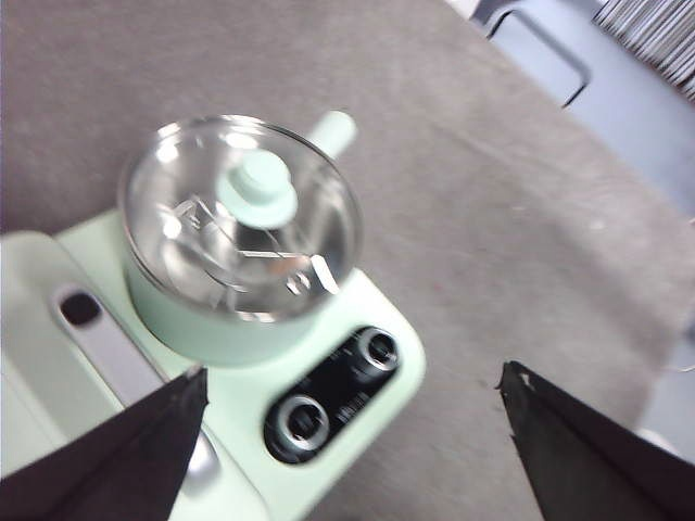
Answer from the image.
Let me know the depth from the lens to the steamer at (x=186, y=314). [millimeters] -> 294
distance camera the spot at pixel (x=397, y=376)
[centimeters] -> 40.3
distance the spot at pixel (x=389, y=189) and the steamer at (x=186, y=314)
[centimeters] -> 34.0
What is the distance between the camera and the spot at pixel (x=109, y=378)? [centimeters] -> 26.9
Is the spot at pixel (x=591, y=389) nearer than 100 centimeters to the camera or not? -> yes
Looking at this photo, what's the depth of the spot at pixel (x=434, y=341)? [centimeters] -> 50.2
